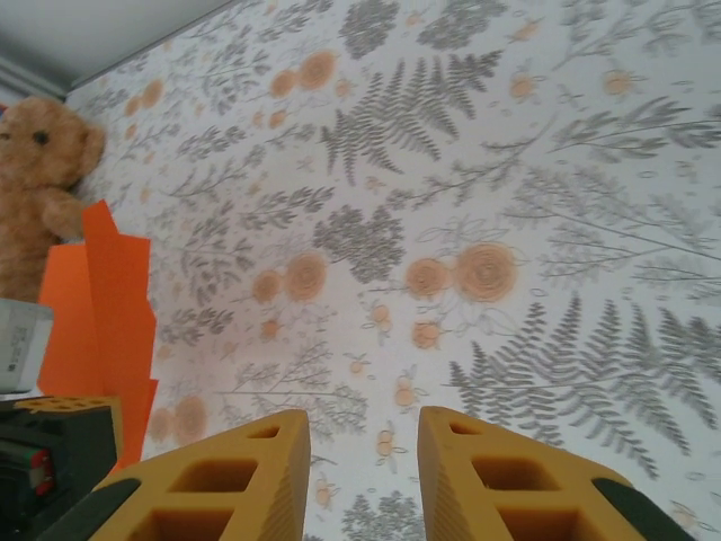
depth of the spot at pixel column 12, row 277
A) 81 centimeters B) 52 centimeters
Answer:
B) 52 centimeters
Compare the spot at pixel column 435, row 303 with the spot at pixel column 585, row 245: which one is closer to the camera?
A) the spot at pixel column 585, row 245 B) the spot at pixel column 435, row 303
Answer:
A) the spot at pixel column 585, row 245
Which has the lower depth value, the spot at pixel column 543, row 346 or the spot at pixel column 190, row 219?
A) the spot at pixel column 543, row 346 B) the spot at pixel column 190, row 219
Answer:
A) the spot at pixel column 543, row 346
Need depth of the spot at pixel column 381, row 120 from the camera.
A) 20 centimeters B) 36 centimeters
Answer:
B) 36 centimeters
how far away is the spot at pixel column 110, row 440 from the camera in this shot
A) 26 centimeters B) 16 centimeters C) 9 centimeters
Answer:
A) 26 centimeters
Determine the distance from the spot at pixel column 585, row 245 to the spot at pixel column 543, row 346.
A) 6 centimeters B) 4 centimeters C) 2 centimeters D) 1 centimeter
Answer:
A) 6 centimeters
